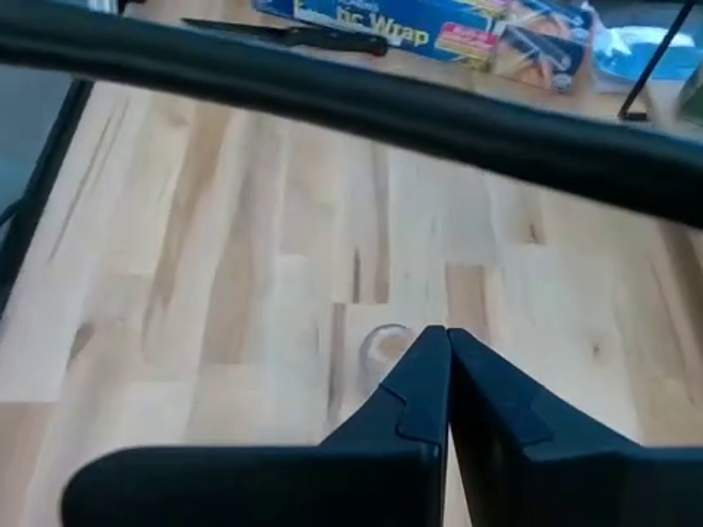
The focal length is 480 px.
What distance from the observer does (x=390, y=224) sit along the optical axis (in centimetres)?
39.2

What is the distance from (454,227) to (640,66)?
29.1cm

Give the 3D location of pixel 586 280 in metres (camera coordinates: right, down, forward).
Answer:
(0.190, 0.014, 0.364)

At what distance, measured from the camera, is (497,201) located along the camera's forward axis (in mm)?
402

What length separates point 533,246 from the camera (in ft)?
1.25

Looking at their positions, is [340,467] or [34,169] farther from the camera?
[34,169]

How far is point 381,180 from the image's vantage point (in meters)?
0.41

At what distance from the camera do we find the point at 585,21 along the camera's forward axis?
16.76 inches

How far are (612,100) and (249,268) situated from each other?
15.50 inches

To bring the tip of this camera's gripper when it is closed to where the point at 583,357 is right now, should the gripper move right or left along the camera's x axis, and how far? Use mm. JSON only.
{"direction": "right", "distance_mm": 150}

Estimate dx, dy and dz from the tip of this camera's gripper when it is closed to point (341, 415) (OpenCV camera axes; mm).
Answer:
(-28, 83, 214)

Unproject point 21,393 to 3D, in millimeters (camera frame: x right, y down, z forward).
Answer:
(-216, 85, 334)

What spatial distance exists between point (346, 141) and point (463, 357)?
1.225 feet

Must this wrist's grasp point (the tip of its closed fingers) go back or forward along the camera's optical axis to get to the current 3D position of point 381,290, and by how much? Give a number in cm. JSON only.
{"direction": "forward", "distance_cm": 25.7}

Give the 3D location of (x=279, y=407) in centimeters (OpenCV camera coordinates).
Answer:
(-4.8, 9.7, 32.5)

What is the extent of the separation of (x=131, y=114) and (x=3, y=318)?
202 mm

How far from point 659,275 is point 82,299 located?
44.8 cm

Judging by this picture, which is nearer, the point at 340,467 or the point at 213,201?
the point at 340,467

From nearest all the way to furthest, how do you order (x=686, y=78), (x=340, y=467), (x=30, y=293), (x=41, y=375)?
(x=340, y=467)
(x=41, y=375)
(x=30, y=293)
(x=686, y=78)

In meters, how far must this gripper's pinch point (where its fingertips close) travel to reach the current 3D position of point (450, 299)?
0.26

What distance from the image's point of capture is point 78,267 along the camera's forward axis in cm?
37.8

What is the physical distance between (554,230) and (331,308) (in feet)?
0.65

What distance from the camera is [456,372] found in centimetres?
8.3

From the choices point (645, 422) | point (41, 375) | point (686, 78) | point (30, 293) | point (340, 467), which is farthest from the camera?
point (686, 78)

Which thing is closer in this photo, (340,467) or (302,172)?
(340,467)

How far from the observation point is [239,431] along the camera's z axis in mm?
319

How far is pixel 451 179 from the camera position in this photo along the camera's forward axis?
1.357 feet
